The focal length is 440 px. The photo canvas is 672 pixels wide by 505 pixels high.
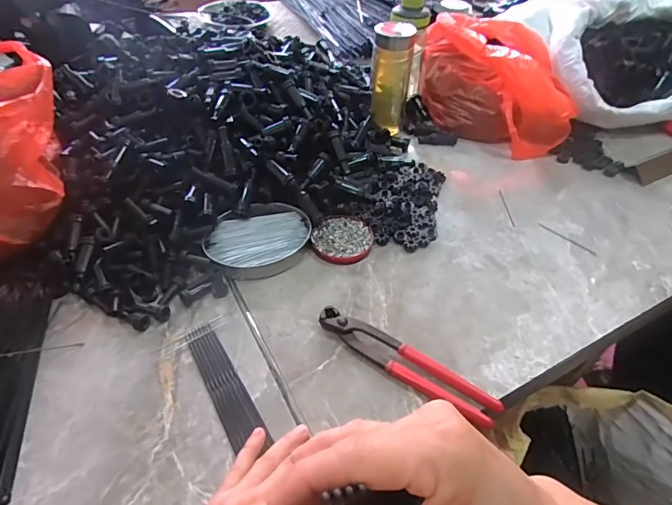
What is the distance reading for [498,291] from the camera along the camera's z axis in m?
0.535

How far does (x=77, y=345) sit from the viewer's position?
0.458 metres

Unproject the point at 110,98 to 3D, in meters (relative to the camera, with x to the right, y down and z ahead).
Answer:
(-0.321, -0.219, 0.625)

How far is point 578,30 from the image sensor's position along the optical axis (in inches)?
31.47

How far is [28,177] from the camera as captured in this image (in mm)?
500

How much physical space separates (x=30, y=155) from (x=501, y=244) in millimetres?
596

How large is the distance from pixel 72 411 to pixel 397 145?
0.585 meters

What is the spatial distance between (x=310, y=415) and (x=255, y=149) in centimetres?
34.9

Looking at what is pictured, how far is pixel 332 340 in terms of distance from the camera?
1.555ft

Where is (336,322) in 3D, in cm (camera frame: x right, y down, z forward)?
(0.0, 7.6, 47.5)

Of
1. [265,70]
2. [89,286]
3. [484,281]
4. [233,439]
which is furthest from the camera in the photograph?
[265,70]

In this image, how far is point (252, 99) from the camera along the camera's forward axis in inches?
24.70

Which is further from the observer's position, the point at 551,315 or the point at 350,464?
the point at 551,315

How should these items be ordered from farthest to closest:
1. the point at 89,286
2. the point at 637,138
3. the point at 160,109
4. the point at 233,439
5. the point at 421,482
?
the point at 637,138, the point at 160,109, the point at 89,286, the point at 233,439, the point at 421,482

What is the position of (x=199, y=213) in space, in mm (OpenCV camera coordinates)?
(-168, -48, 541)

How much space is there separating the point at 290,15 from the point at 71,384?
42.37 inches

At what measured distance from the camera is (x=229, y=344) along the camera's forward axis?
46.7 centimetres

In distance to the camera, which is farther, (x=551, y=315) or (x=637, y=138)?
(x=637, y=138)

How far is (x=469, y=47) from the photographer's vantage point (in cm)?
74.7

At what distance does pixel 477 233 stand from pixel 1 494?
57.8 centimetres

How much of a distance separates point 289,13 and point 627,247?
100.7cm

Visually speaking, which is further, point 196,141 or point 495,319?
point 196,141

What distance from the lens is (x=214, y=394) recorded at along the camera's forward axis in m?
0.428
